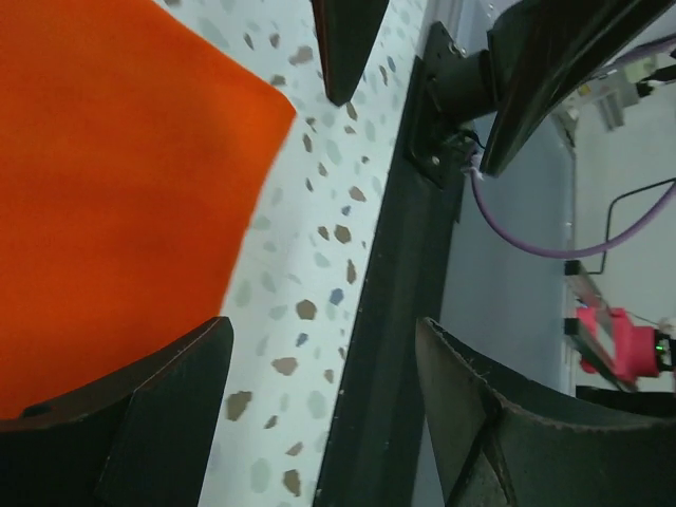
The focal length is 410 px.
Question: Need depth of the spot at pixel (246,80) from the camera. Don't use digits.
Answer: Twenty-three centimetres.

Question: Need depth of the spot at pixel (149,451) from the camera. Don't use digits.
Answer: Eight centimetres.

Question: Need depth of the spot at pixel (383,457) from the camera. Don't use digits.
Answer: Thirty-two centimetres.

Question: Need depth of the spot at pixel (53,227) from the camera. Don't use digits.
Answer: Sixteen centimetres.

